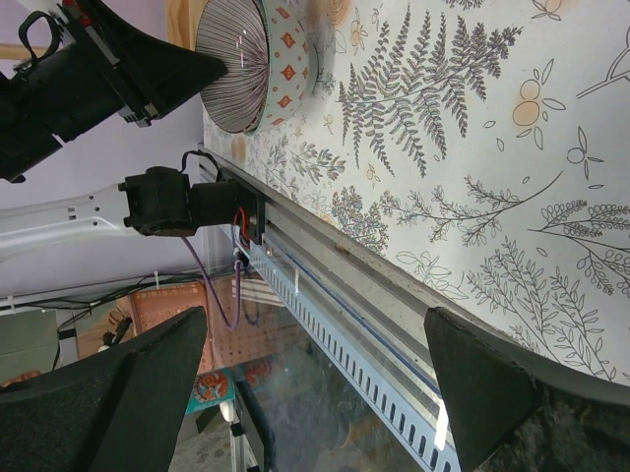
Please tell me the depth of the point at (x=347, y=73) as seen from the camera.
~29.6 centimeters
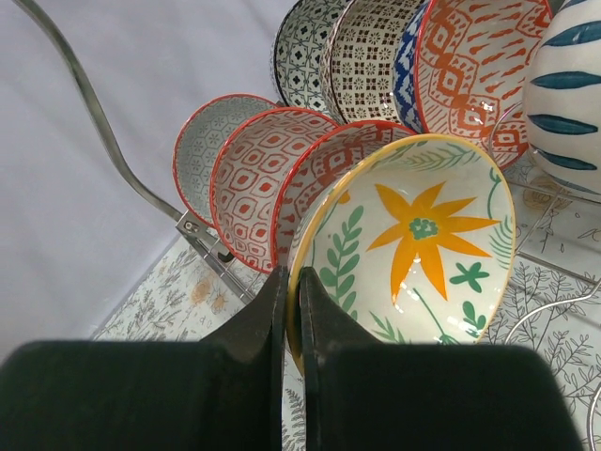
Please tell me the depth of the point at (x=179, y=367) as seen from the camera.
~3.3 centimeters
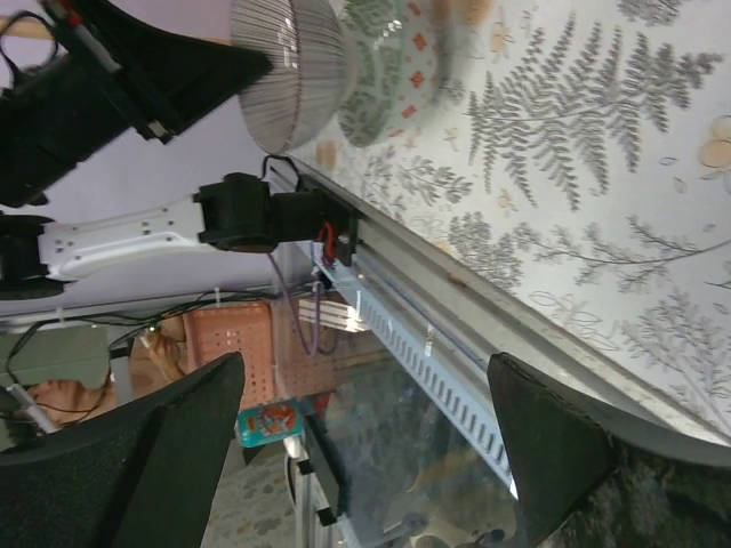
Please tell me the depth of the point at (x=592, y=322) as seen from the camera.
~24.2 centimeters
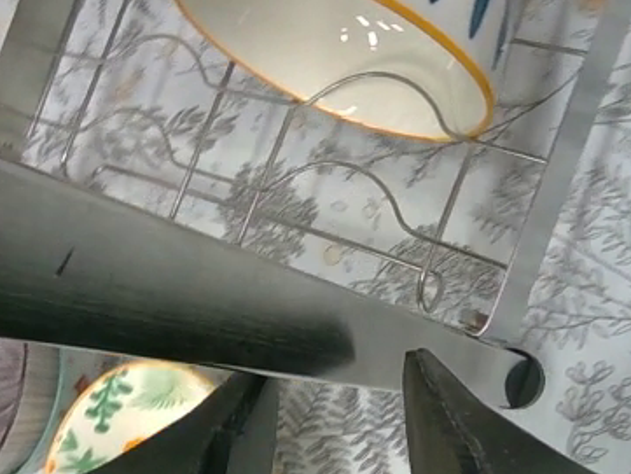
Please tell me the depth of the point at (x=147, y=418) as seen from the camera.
~31.6 centimeters
